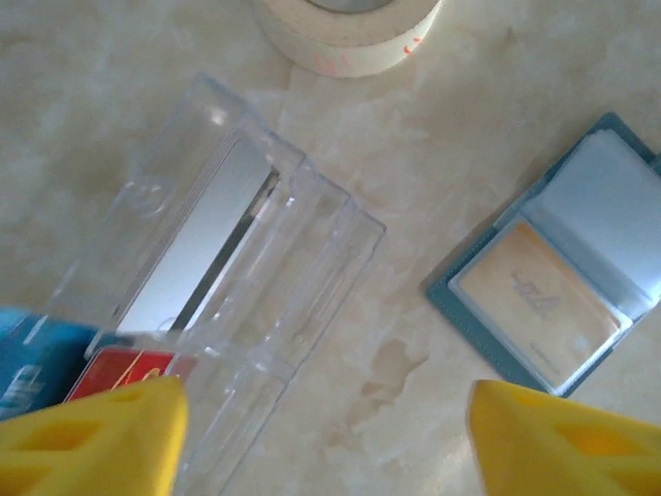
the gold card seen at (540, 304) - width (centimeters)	6
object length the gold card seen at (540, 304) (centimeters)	9
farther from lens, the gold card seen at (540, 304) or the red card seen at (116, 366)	gold card
